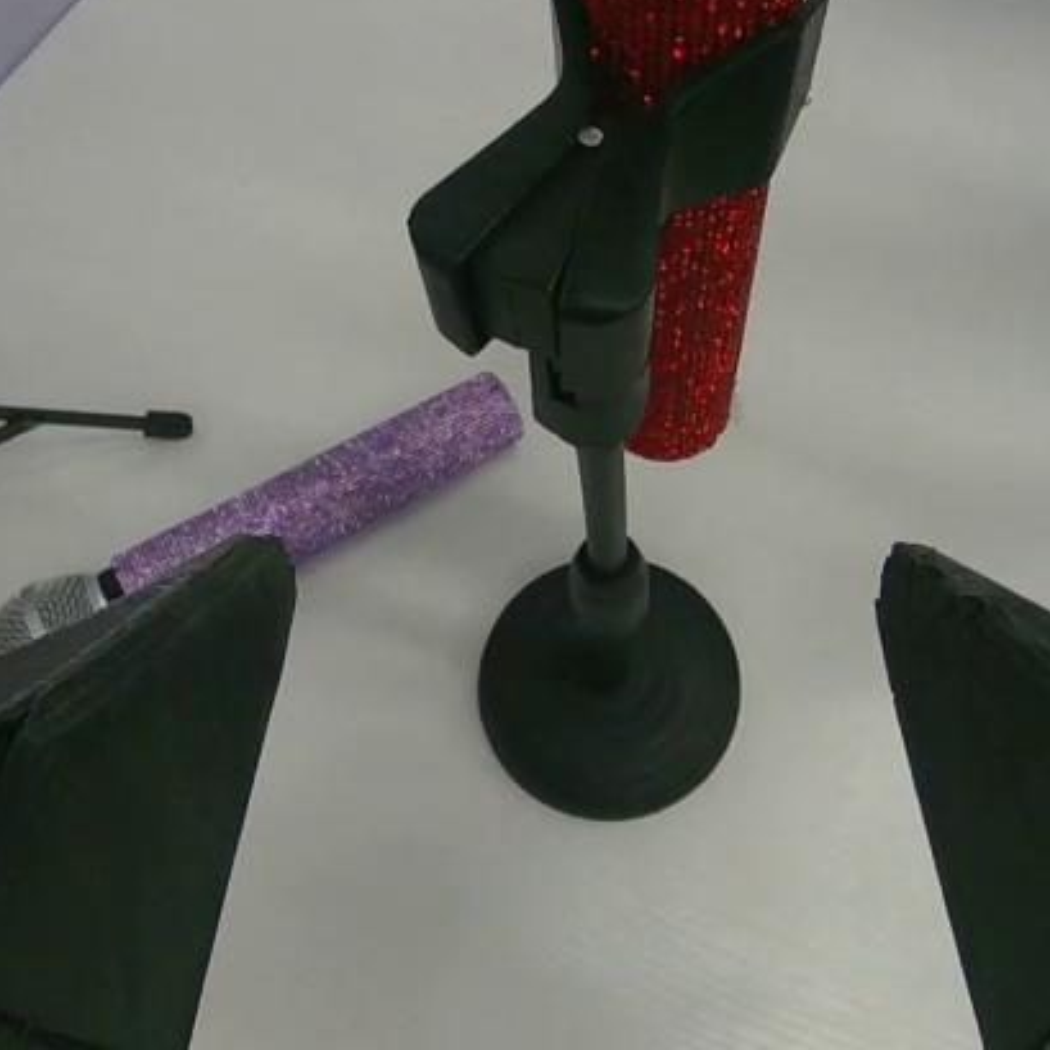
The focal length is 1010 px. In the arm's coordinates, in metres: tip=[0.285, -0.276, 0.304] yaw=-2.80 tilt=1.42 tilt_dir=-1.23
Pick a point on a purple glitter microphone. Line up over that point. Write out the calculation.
Purple glitter microphone: at (365, 478)
Spot straight below the gripper: (607, 864)
Error right in the picture ≈ -0.104 m
Error up in the picture ≈ 0.153 m
Picture right, in the arm's axes = (cos(yaw), sin(yaw)) = (cos(-2.80), sin(-2.80)) = (-0.942, -0.335)
Picture up, in the arm's axes = (-sin(yaw), cos(yaw)) = (0.335, -0.942)
Move = error right × picture right + error up × picture up = -0.104 × (-0.942, -0.335) + 0.153 × (0.335, -0.942) = (0.149, -0.109) m
Target = tip + move = (0.285, -0.276) + (0.149, -0.109) = (0.434, -0.385) m
Length of the move = √(0.149² + (-0.109)²) = 0.185 m
Lined up before moving (within 0.02 m)? 0.185 ≥ 0.02, so no
